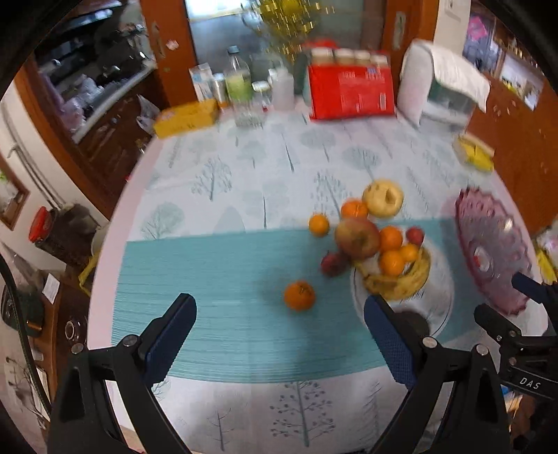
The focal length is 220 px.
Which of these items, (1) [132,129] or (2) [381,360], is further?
(1) [132,129]

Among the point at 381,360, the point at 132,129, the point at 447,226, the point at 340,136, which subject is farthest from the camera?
the point at 132,129

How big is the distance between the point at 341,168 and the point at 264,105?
13.20 inches

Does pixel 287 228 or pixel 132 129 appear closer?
pixel 287 228

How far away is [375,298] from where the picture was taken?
0.334ft

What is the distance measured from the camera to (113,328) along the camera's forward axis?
0.268 meters

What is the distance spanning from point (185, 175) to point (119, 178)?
1180 mm

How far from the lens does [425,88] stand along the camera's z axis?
1.261ft

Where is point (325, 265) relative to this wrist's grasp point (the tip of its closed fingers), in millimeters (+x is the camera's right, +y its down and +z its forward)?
(66, 5, 160)

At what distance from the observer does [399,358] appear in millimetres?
68

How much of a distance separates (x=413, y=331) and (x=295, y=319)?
221 millimetres

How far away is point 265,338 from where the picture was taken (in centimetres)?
26.8

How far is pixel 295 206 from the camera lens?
1.222ft

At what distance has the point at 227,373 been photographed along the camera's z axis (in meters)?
0.243

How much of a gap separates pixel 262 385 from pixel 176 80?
0.830 m

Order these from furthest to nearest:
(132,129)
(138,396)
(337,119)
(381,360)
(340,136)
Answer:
(132,129) → (337,119) → (340,136) → (381,360) → (138,396)

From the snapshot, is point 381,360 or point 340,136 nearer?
point 381,360

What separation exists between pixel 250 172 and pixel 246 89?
0.295 m

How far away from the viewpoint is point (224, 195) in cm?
39.2

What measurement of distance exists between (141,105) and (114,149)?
1.756ft

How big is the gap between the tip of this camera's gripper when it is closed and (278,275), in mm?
183

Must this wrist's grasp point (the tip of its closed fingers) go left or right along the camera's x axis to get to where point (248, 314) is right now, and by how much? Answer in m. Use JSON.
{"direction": "left", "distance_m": 0.040}

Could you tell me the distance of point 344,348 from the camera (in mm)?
255

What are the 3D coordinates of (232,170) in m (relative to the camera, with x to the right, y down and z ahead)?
(-0.094, -0.136, 0.424)

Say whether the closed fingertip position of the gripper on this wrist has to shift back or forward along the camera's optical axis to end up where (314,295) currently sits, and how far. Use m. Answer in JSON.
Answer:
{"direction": "forward", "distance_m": 0.143}

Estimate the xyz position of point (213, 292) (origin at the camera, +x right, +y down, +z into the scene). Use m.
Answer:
(-0.096, 0.082, 0.302)

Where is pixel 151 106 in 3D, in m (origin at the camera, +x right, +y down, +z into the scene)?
(-1.078, -1.115, 1.350)
